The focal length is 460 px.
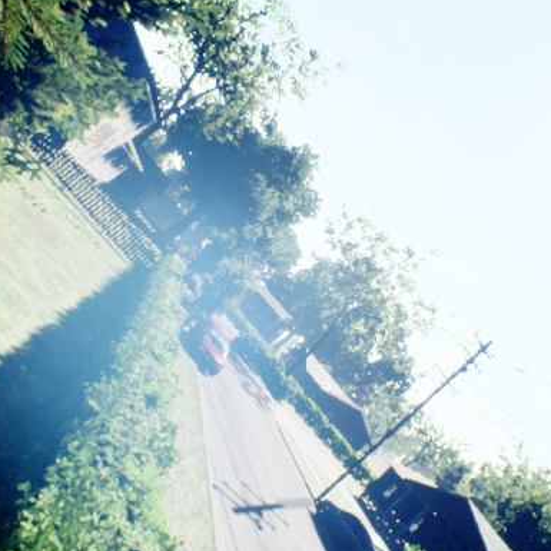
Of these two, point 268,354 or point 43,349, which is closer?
point 43,349

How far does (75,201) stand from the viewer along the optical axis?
26445 mm

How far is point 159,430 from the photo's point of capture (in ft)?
17.4

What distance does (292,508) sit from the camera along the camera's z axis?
55.9ft

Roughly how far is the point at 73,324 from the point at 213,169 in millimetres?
54411

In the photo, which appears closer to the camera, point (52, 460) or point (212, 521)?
point (52, 460)

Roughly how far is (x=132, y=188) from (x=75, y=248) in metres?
40.5

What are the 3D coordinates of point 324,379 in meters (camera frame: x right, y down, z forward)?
(7.35, 15.79, 68.48)

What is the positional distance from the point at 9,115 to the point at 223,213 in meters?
55.7

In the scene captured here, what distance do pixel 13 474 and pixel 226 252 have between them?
132ft

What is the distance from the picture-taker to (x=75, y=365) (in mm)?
9660

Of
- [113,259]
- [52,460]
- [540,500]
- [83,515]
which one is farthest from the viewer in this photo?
[540,500]

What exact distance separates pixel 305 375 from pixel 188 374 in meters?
60.7

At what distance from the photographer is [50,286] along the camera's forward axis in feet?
39.4

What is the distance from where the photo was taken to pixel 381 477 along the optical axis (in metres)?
45.7

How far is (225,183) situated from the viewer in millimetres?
65384

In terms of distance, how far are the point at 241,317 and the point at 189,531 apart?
69.7m

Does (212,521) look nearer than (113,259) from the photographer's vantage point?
Yes

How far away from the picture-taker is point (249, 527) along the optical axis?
38.0ft

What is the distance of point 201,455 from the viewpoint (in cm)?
1204

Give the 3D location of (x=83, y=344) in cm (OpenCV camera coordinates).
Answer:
(-458, 166, 1101)

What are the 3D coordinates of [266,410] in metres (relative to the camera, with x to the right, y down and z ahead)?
(-0.59, 9.52, 32.13)

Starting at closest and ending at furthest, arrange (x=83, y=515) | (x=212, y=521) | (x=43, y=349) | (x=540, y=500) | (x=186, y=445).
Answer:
(x=83, y=515) → (x=43, y=349) → (x=212, y=521) → (x=186, y=445) → (x=540, y=500)
